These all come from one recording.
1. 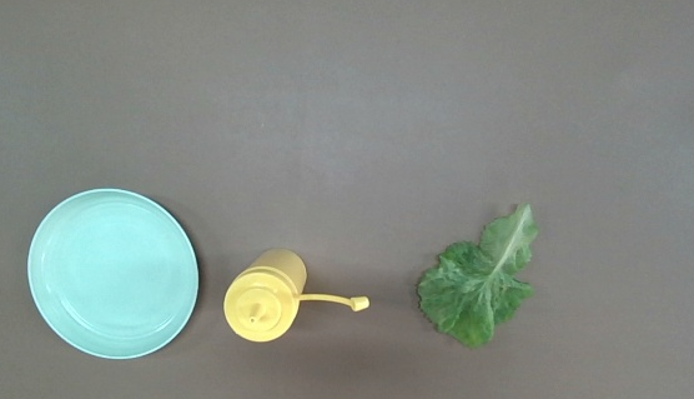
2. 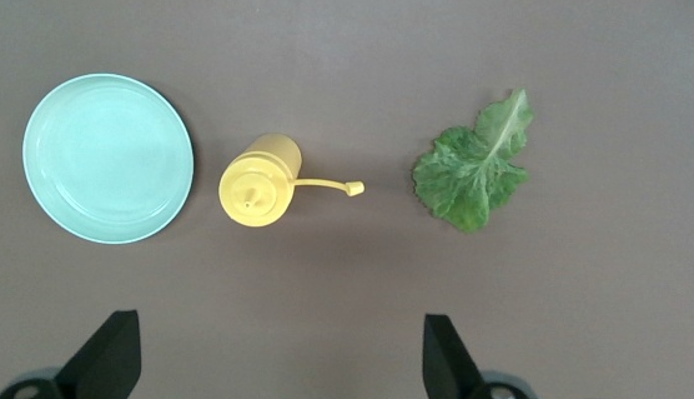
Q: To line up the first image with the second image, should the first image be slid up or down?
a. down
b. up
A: b
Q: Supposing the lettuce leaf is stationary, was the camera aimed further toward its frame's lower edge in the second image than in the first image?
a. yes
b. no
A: a
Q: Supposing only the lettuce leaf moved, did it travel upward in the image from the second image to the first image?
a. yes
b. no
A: b
